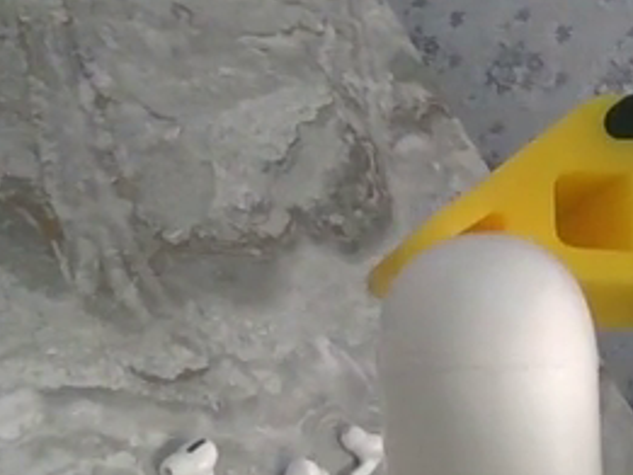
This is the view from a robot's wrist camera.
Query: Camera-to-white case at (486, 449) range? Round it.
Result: About 9 cm.
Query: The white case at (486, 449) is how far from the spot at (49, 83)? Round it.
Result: About 37 cm.
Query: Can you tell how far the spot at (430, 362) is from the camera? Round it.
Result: About 9 cm.
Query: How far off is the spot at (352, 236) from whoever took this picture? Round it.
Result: About 53 cm.
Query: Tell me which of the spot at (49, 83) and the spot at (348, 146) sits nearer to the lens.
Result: The spot at (49, 83).
